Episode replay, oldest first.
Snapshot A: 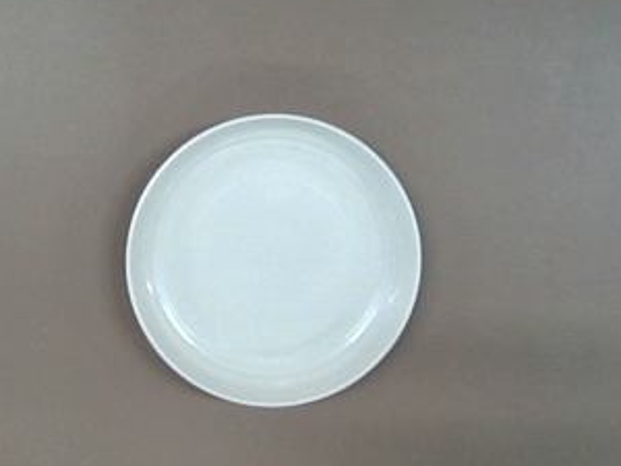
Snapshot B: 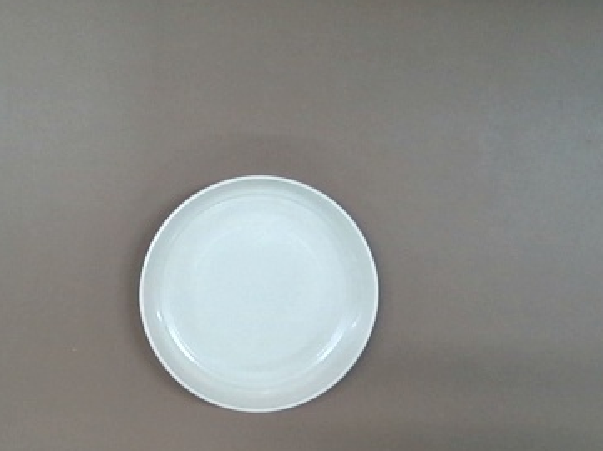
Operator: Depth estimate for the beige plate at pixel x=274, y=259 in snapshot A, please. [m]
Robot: Estimated at 0.556 m.
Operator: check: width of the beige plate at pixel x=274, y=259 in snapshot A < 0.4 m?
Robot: Yep.
